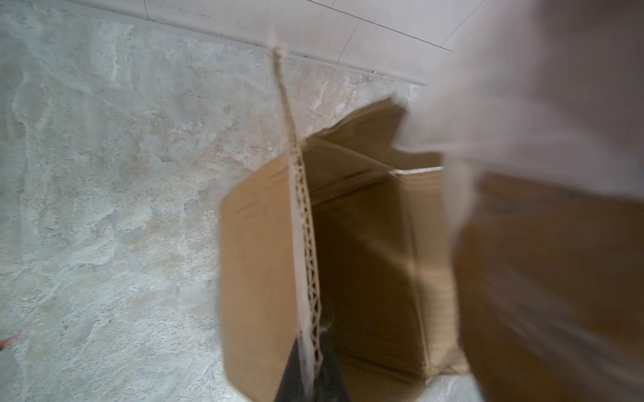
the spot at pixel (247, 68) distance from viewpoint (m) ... 0.37
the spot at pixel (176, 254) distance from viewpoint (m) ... 0.27
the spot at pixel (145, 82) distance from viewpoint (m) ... 0.30
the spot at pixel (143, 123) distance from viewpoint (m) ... 0.29
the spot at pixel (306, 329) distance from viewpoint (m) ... 0.08
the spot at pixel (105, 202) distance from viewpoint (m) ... 0.25
